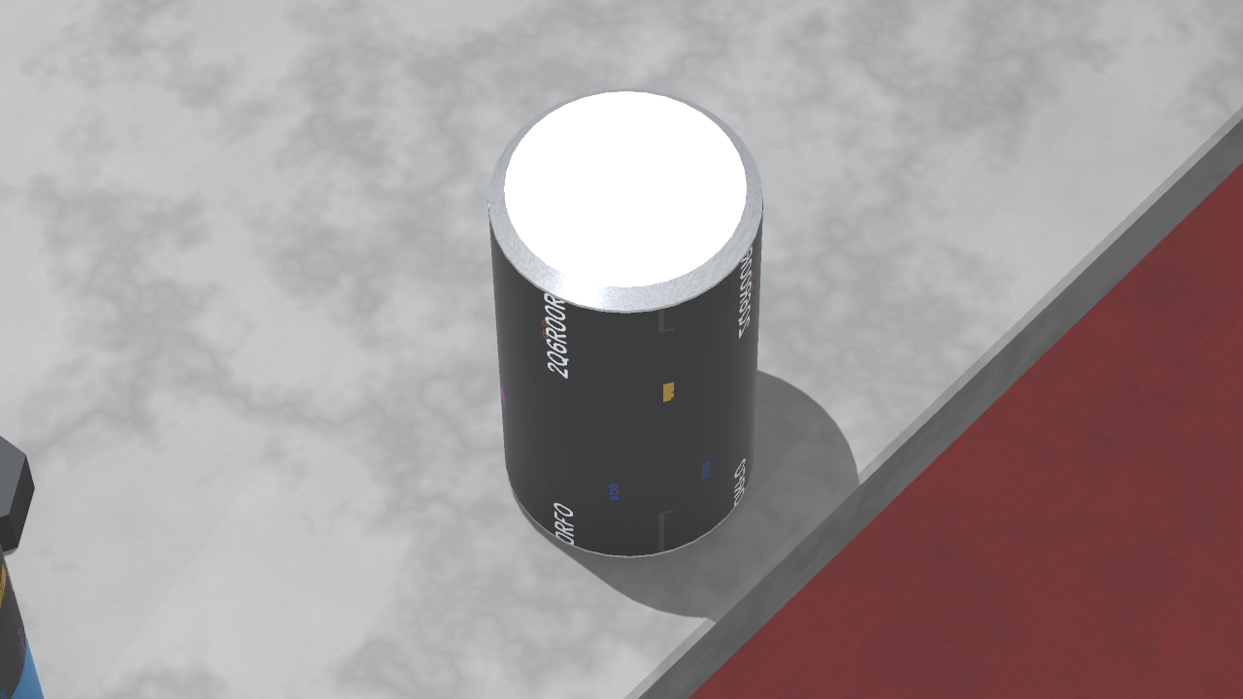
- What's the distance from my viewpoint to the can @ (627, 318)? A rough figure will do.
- 89 cm, roughly.
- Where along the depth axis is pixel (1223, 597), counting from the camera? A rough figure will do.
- Its depth is about 196 cm.
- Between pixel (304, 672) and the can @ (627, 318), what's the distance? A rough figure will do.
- That's roughly 15 cm.
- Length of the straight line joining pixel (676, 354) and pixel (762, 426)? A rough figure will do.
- The distance is about 11 cm.
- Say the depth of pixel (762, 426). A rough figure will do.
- About 101 cm from the camera.
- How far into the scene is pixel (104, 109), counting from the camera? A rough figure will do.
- It's roughly 108 cm from the lens.
